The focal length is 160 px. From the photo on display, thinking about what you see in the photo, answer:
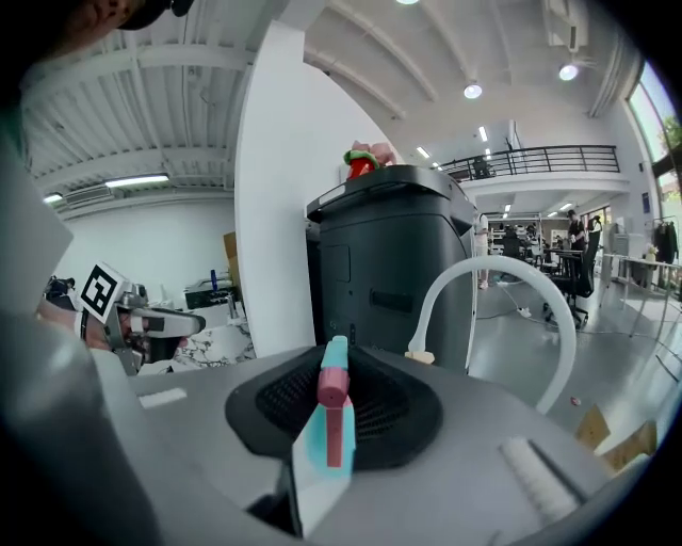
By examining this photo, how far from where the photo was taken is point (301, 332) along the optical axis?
2.100 feet

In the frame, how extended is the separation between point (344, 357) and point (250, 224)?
55.4 centimetres

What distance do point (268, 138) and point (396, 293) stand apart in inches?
29.54

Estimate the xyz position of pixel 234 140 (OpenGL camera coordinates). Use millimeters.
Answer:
(-1472, 1820, -1691)

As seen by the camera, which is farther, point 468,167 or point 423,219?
point 468,167

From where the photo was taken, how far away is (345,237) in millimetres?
585

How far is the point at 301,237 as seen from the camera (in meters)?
0.625

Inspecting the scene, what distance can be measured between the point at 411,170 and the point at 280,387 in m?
0.449

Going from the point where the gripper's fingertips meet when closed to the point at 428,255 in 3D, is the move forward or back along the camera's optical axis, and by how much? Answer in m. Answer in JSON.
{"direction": "forward", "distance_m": 0.272}

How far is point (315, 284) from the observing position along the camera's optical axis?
2.524ft

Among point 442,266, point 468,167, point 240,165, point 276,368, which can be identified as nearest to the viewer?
point 276,368

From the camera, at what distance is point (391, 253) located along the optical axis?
448mm

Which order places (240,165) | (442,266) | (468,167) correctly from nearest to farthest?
1. (442,266)
2. (240,165)
3. (468,167)

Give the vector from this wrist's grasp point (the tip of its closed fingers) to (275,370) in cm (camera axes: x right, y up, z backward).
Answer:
(-2.5, 0.2, 3.6)

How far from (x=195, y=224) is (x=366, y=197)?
14.222ft

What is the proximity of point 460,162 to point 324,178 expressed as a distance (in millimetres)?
5738

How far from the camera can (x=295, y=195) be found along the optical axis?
602 mm

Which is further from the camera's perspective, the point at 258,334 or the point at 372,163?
the point at 258,334

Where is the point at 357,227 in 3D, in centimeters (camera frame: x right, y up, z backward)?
(6.4, 13.9, -53.9)

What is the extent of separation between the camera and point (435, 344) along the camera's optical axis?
41.7 cm

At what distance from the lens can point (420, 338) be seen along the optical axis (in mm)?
260

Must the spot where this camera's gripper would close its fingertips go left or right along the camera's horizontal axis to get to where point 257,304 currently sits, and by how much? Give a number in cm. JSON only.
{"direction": "left", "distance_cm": 28.3}

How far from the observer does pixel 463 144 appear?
3.767m

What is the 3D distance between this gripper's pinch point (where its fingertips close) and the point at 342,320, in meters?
0.542

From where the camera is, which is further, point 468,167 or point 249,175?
point 468,167

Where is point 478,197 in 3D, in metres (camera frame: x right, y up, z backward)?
(4.347, 2.189, -3.831)

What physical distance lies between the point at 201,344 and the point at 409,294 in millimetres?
1042
